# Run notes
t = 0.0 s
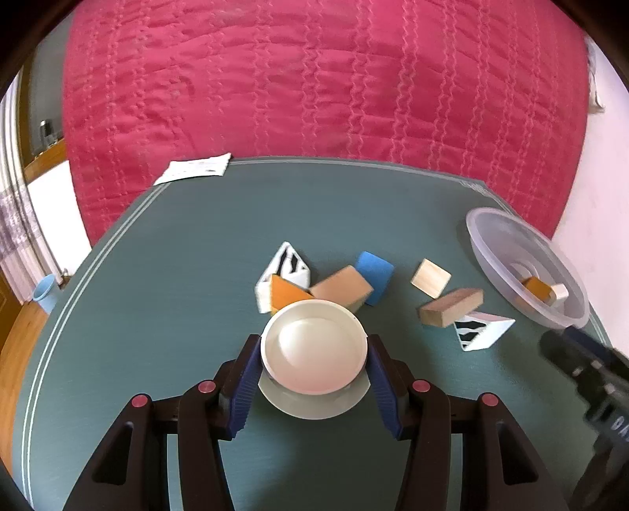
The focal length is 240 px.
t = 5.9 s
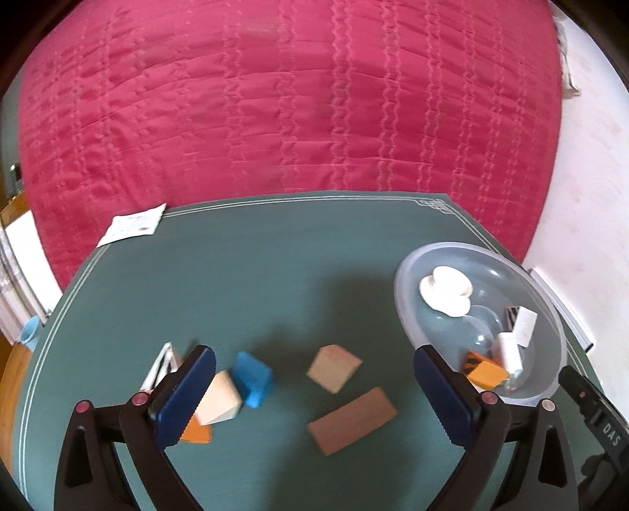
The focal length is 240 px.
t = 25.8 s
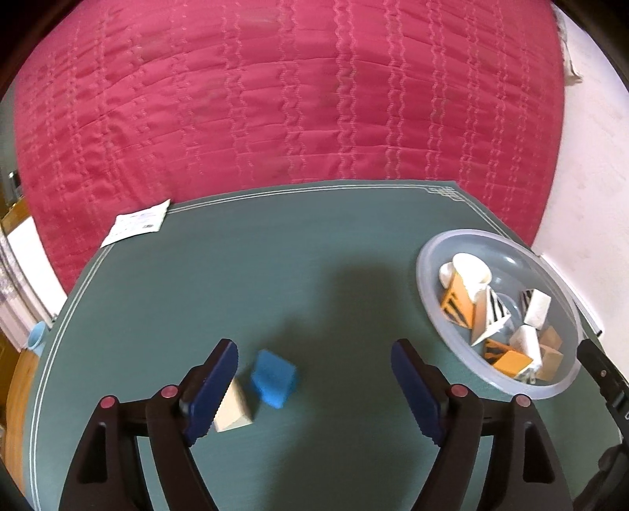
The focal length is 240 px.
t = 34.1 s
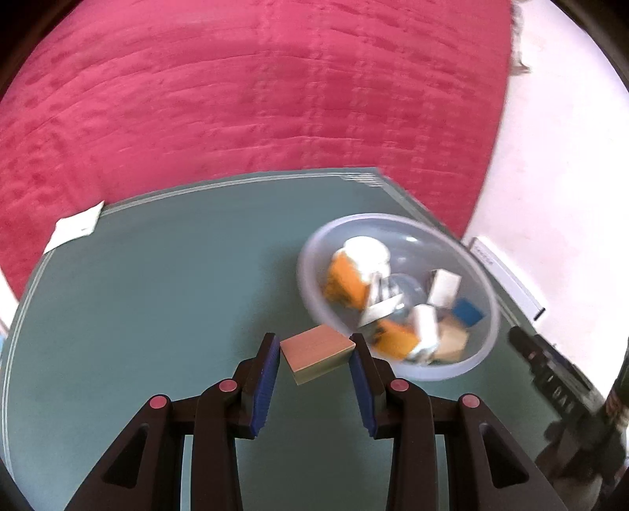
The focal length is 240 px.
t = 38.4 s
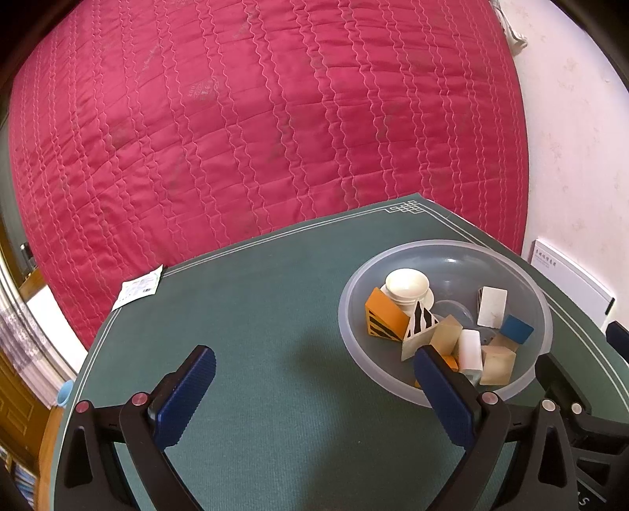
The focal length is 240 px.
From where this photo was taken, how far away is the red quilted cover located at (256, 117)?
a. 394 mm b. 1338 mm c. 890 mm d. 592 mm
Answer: a
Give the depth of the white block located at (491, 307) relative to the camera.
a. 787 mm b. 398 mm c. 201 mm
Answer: c
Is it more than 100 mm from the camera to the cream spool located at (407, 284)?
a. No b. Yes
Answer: b
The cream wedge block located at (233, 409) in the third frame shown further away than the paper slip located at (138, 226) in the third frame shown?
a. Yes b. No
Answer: b
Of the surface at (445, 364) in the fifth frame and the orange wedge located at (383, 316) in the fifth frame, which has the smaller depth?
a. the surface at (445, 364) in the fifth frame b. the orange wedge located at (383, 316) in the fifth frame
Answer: a
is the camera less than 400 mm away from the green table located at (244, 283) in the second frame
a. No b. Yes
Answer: b
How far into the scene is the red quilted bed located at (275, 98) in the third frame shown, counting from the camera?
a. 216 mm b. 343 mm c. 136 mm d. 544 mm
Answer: b
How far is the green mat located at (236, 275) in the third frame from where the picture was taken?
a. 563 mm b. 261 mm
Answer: b
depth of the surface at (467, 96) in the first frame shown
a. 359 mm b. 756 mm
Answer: a
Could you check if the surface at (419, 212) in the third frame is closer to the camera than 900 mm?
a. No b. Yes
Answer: b
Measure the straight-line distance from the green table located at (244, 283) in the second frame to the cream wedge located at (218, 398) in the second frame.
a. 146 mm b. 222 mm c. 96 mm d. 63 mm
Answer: a
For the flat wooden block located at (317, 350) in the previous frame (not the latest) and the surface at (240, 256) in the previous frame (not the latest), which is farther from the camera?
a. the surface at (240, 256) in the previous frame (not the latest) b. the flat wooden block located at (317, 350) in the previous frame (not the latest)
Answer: a
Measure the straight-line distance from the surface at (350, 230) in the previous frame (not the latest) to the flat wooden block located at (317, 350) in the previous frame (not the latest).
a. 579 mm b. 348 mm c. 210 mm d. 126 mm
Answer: c
